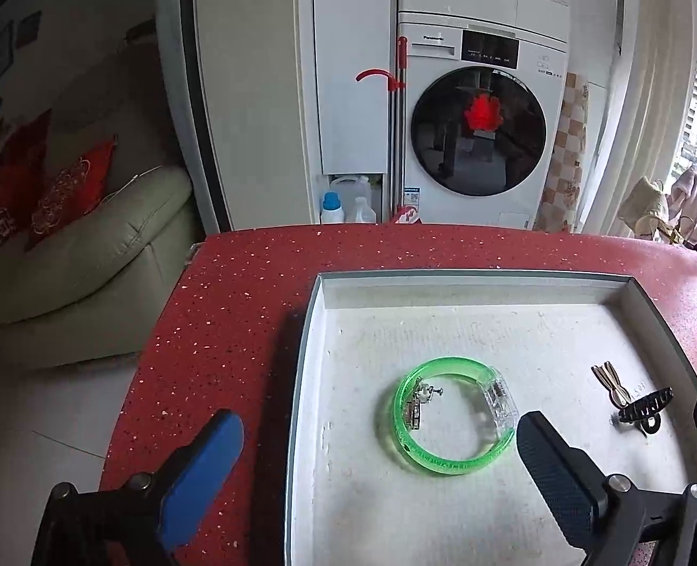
Let me know the depth of the point at (618, 99). Give it in millimeters.
Around 899 millimetres.
The point at (200, 71) or the point at (157, 118), farther from camera?
The point at (157, 118).
What's the depth to the point at (168, 202)? Give it in millimeters.
Around 752 millimetres.
How far away from the viewer does the point at (130, 145) sit? Give it in millimeters.
Around 933 millimetres.
Which has the lower depth value, the point at (397, 541) or the point at (287, 290)?
The point at (397, 541).
Please compute the straight-line distance between the point at (287, 290) and the point at (618, 99). Give it in millimeters.
Around 1595 millimetres.
